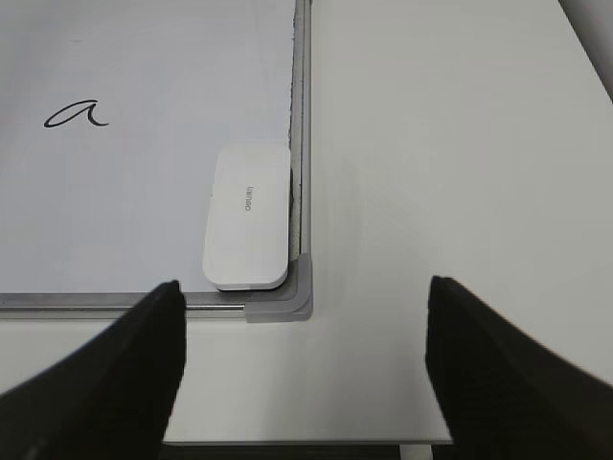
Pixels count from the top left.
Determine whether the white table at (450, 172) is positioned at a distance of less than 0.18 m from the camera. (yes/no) No
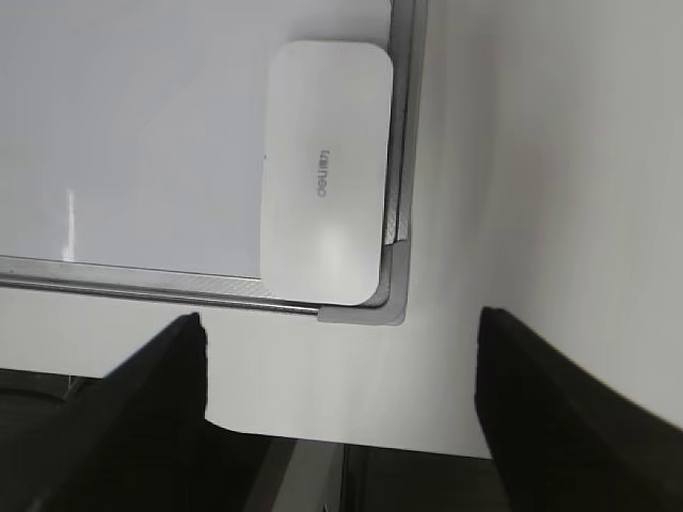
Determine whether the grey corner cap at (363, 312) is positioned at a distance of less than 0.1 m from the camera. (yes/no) No
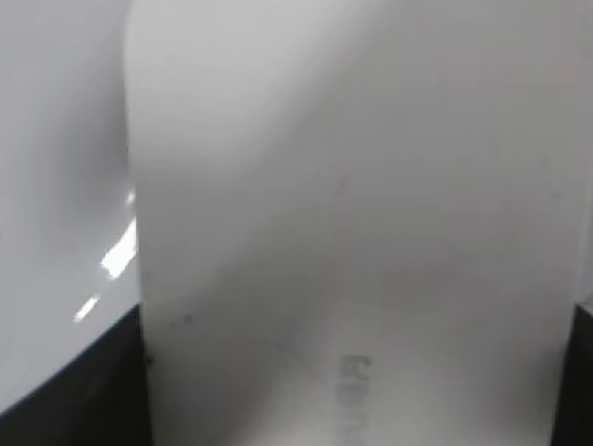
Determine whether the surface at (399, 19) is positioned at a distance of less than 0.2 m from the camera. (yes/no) Yes
